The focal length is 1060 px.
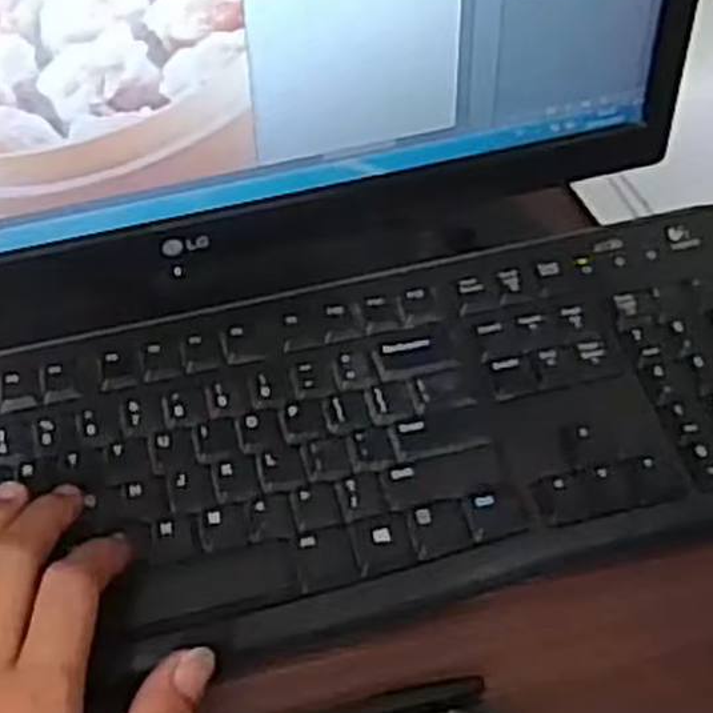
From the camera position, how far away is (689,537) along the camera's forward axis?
44.9cm

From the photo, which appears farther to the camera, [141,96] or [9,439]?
[9,439]

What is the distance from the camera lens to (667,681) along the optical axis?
420 mm

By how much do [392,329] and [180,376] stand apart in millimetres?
98

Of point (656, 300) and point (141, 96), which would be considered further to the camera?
point (656, 300)

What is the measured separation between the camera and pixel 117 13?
1.169ft

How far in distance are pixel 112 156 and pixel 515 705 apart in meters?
0.251

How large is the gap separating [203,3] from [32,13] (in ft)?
0.200

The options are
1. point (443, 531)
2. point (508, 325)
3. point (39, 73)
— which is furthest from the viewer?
point (508, 325)

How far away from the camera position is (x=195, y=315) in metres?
0.488

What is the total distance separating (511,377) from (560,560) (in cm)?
8.0

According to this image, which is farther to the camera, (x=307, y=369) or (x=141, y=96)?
(x=307, y=369)

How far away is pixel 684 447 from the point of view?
460mm

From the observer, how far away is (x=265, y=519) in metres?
0.434

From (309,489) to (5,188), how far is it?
0.172m

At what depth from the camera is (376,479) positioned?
445mm

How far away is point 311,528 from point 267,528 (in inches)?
0.69

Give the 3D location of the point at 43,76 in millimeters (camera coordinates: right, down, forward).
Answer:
(-114, -102, 366)

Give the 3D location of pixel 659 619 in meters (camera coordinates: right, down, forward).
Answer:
(0.112, 0.096, 0.432)

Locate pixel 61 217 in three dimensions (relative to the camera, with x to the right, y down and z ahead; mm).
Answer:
(-120, -56, 417)

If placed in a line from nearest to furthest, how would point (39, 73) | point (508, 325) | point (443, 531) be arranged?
1. point (39, 73)
2. point (443, 531)
3. point (508, 325)

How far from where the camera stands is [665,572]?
442mm

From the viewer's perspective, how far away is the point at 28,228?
416 mm
